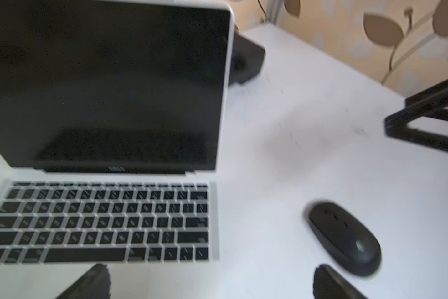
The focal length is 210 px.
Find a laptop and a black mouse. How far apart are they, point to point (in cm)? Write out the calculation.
Laptop: pixel (89, 82), depth ~ 22.3 cm
Black mouse: pixel (348, 240), depth ~ 25.8 cm
Difference across the image ~ 34.3 cm
Depth difference = 25.8 - 22.3 = 3.5 cm
Total distance = sqrt(difference across the image**2 + depth difference**2) = sqrt(34.3**2 + 3.5**2) = 34.5 cm
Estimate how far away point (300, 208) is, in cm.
30.9
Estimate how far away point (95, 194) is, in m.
0.300
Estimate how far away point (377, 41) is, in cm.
53.9
